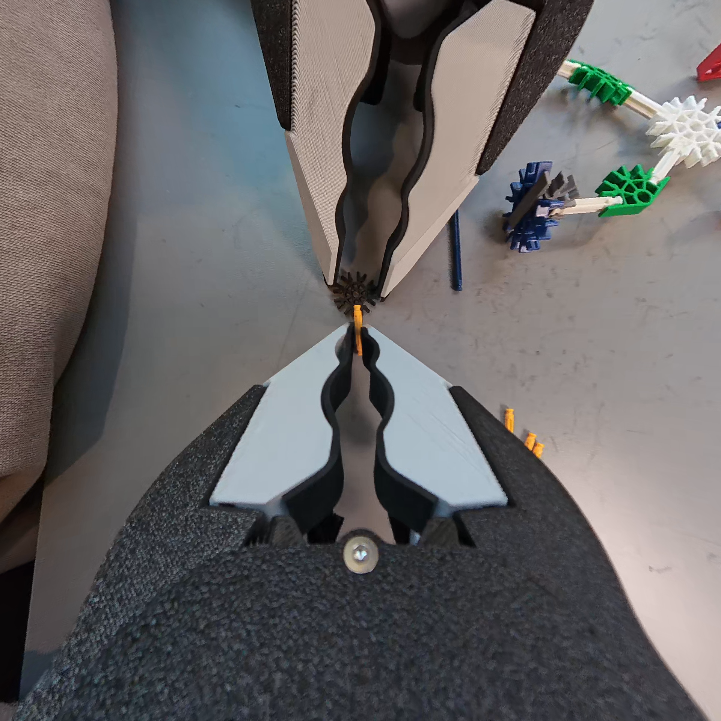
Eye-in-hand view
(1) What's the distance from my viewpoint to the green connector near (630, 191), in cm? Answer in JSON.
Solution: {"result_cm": 14.6}
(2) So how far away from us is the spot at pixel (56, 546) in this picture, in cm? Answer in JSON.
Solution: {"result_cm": 15.0}
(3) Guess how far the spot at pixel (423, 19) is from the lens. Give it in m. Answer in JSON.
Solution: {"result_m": 0.105}
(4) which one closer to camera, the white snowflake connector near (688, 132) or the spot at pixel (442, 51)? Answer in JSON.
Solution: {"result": "spot at pixel (442, 51)"}
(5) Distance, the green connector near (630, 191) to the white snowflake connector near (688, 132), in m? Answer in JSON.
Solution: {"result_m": 0.046}
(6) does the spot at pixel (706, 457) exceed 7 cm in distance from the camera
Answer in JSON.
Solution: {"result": true}
